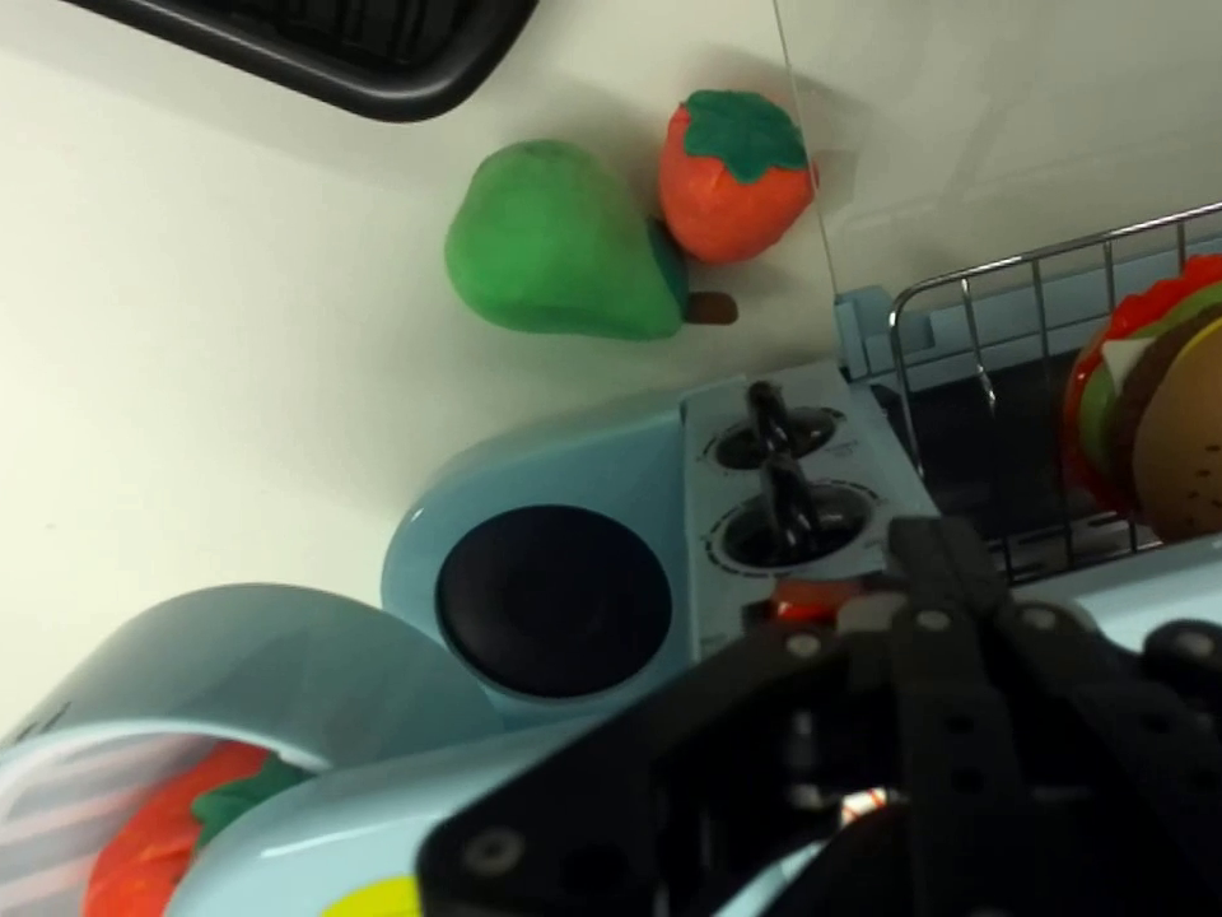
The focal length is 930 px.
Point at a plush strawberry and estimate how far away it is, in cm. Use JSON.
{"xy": [735, 170], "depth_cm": 28.8}
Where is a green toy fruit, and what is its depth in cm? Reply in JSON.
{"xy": [560, 259], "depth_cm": 28.4}
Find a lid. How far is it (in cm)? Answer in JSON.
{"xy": [1030, 122], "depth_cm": 33.3}
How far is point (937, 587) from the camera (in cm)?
13.9
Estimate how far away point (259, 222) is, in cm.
33.2
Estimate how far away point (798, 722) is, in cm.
11.7
